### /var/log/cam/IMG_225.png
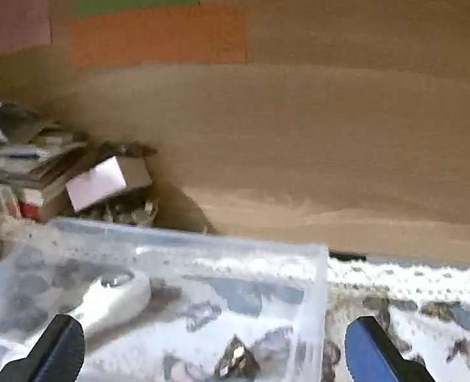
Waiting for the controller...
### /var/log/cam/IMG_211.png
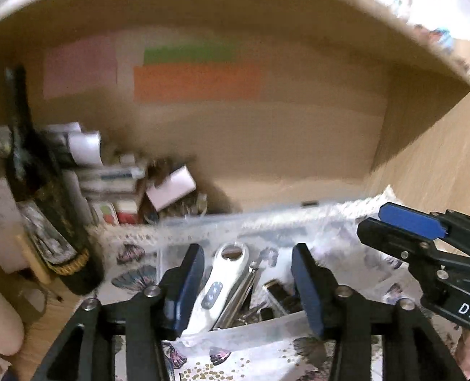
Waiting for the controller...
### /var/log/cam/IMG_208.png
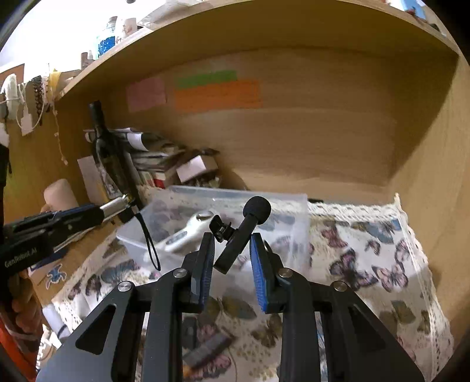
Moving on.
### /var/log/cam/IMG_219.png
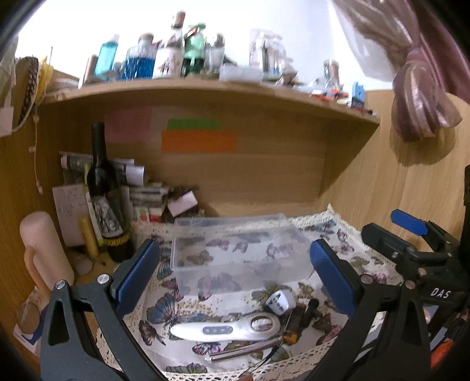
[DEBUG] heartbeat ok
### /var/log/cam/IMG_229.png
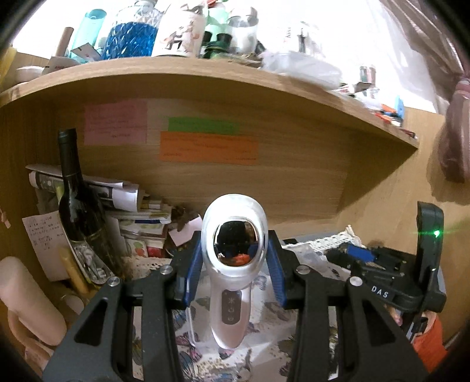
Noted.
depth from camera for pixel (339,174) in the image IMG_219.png Close to 50 centimeters.
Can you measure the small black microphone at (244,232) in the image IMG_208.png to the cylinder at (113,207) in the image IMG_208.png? Around 13 centimeters.
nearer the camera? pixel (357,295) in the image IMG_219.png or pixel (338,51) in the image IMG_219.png The nearer one is pixel (357,295) in the image IMG_219.png.
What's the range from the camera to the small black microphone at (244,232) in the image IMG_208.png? That's 12 centimeters.
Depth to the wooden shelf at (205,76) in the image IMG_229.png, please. It's about 12 centimeters away.
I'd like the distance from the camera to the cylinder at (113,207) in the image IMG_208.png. Estimated at 15 centimeters.
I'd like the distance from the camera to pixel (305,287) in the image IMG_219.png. I'd say 29 centimeters.
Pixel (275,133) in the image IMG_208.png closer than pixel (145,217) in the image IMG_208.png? No.
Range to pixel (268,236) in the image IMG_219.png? Depth: 46 centimeters.
